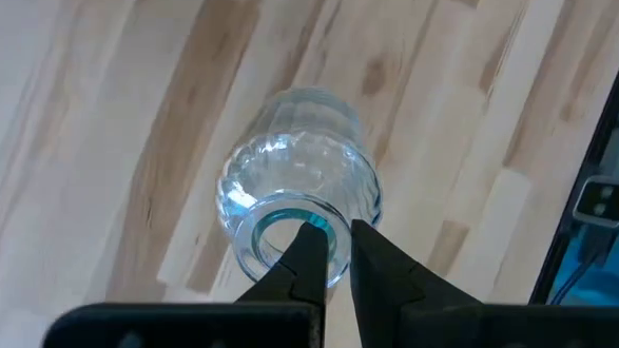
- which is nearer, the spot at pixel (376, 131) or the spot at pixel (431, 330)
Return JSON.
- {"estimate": "spot at pixel (431, 330)"}
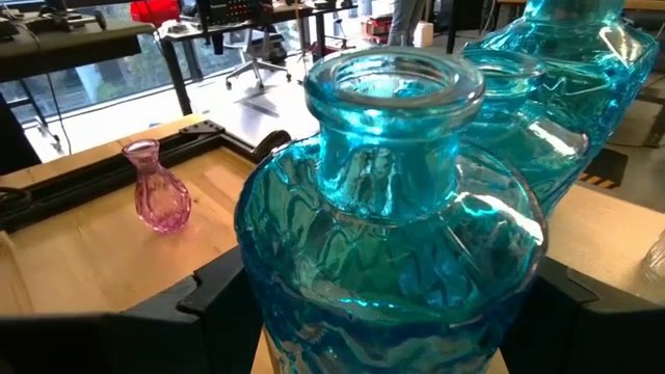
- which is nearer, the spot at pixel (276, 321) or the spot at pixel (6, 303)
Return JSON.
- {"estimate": "spot at pixel (276, 321)"}
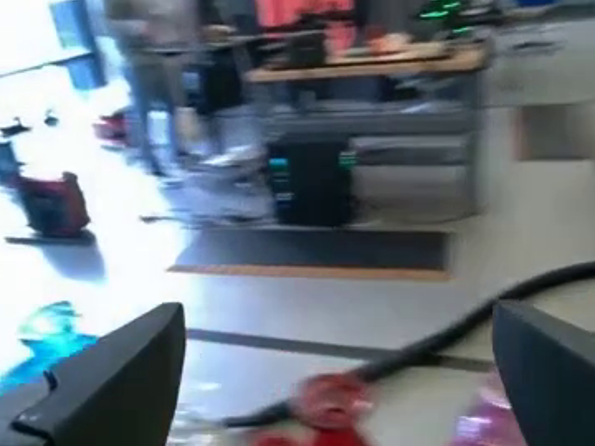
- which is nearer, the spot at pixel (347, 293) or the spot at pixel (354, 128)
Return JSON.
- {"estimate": "spot at pixel (347, 293)"}
